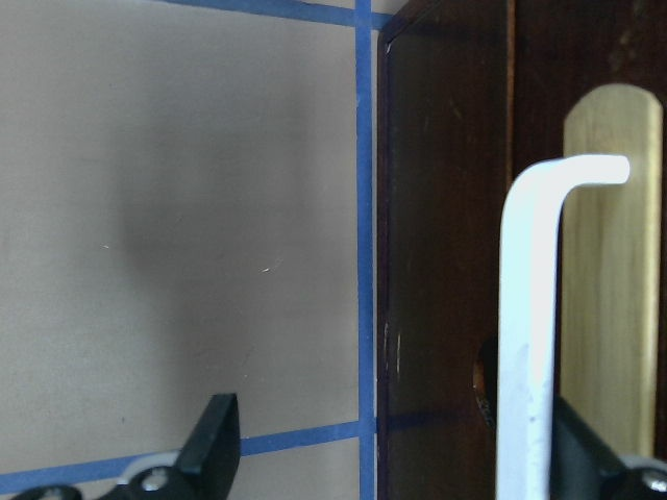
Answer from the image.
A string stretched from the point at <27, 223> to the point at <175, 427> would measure 4.9in.
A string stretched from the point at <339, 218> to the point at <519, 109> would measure 5.1in.
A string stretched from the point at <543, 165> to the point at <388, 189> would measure 5.6in.
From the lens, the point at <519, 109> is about 6.7in away.
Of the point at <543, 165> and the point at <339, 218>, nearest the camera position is the point at <543, 165>.
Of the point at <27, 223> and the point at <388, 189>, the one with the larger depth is the point at <388, 189>.
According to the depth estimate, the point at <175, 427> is 9.9in from the camera.
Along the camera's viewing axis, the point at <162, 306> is 9.7in out.
